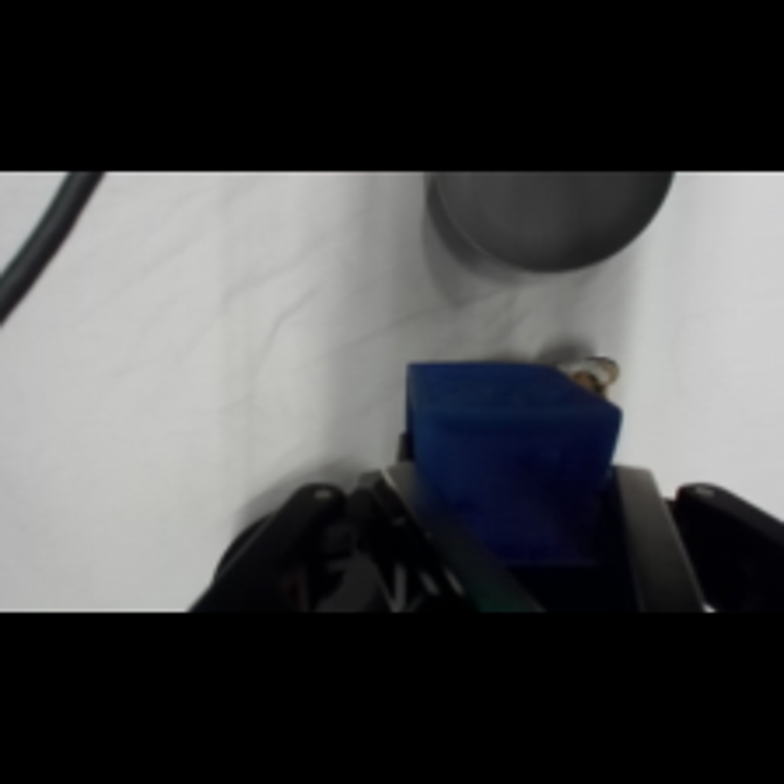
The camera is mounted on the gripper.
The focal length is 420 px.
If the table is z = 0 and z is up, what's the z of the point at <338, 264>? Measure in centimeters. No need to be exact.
0 centimetres
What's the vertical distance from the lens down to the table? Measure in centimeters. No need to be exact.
38 centimetres
